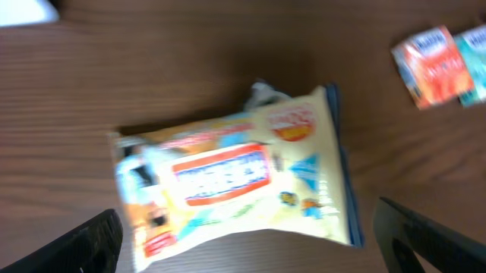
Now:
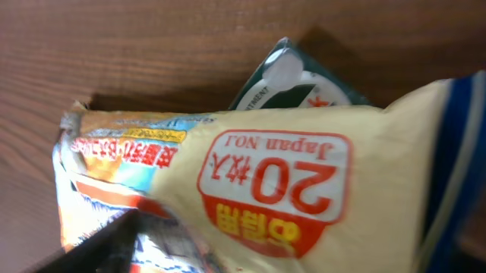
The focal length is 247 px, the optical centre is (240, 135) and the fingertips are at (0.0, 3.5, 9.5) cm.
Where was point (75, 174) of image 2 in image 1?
[173, 160]
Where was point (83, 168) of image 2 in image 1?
[183, 153]
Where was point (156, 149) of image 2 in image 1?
[239, 127]
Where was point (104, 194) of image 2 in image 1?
[218, 156]
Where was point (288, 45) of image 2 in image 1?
[265, 82]
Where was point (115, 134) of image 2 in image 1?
[204, 131]
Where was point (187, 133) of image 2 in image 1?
[250, 116]
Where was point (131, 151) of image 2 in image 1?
[224, 131]
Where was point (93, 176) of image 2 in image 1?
[199, 152]
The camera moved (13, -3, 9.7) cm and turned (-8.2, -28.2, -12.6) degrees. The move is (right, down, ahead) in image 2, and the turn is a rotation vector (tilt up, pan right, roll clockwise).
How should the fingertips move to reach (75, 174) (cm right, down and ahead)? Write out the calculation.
Match in image 1: (173, 160)
Lens distortion: small
Without the rotation = (173, 160) rotated by (8.2, 28.2, 12.6) degrees = (297, 123)
Parallax in x = 297 - 75 = 222 px
Pixels from centre = 297 - 240 = 57 px
Depth = (focal length * move right - pixels from centre * move ahead) / parallax = (247 * 13 - 57 * 9.7) / 222 = (3211 - 552.9) / 222 = 2658.1 / 222 = 12.0 cm
Right of the camera = (x - centre x) * depth / focal length = (75 - 240) * 12.0 / 247 = -8.0 cm
Down from the camera = (y - centre y) * depth / focal length = (174 - 135) * 12.0 / 247 = 1.9 cm
From the fingertips = (right, down, depth) - fingertips = (-8.0, 1.9, 12.0) - (0.0, 3.5, 9.5) = (-8.0, -1.6, 2.5) cm
If I closed now, would that point be between the fingertips? no
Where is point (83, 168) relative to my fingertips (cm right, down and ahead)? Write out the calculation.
Match in image 1: (183, 153)
Lens distortion: small
Without the rotation = (183, 153) rotated by (8.2, 28.2, 12.6) degrees = (308, 118)
Parallax in x = 308 - 83 = 225 px
Pixels from centre = 308 - 240 = 68 px
Depth = (focal length * move right - pixels from centre * move ahead) / parallax = (247 * 13 - 68 * 9.7) / 225 = (3211 - 659.6) / 225 = 2551.4 / 225 = 11.3 cm
Right of the camera = (x - centre x) * depth / focal length = (83 - 240) * 11.3 / 247 = -7.2 cm
Down from the camera = (y - centre y) * depth / focal length = (168 - 135) * 11.3 / 247 = 1.5 cm
From the fingertips = (right, down, depth) - fingertips = (-7.2, 1.5, 11.3) - (0.0, 3.5, 9.5) = (-7.2, -2.0, 1.8) cm
If I closed now, would that point be between the fingertips? no
